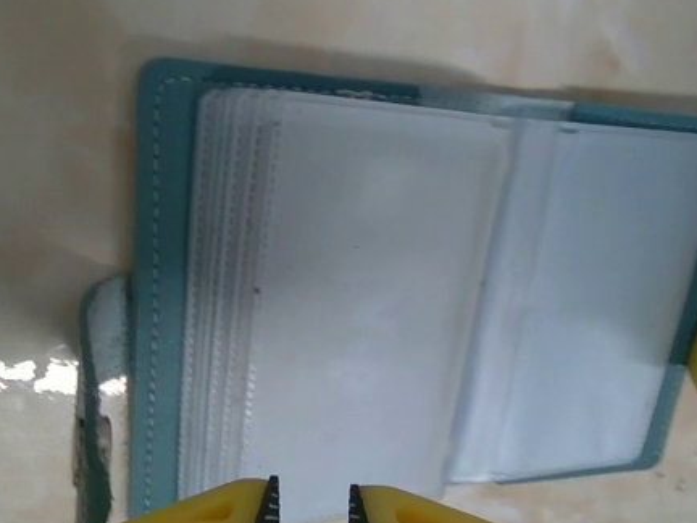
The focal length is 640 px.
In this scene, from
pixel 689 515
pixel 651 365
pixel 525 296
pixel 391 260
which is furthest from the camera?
pixel 689 515

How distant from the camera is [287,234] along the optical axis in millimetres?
126

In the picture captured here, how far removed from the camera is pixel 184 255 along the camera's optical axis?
12.3 cm

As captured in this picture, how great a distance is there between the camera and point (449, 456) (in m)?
0.168

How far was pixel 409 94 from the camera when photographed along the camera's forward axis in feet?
0.453

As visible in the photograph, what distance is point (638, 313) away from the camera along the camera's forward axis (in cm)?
17.7

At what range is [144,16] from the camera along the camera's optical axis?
0.366 feet

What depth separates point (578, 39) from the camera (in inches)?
6.06

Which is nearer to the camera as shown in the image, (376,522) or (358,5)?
(376,522)

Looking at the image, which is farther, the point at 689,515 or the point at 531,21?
the point at 689,515

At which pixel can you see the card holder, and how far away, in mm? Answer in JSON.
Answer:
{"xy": [370, 291], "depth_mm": 137}

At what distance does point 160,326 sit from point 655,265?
0.427 ft

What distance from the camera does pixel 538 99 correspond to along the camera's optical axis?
6.03 inches

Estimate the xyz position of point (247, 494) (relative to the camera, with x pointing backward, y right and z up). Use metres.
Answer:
(-0.082, -0.013, -0.031)

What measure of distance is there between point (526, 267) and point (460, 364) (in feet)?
0.093

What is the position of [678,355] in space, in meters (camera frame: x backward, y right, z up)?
(-0.187, 0.095, -0.027)

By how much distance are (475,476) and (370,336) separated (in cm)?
6.7
